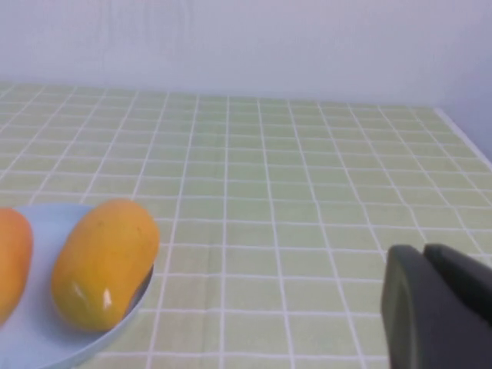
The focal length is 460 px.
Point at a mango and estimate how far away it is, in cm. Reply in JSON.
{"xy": [106, 264], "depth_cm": 32.5}
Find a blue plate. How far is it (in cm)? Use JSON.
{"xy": [47, 334], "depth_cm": 32.9}
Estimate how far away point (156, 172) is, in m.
0.539
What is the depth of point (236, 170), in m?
0.554
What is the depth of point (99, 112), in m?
0.672
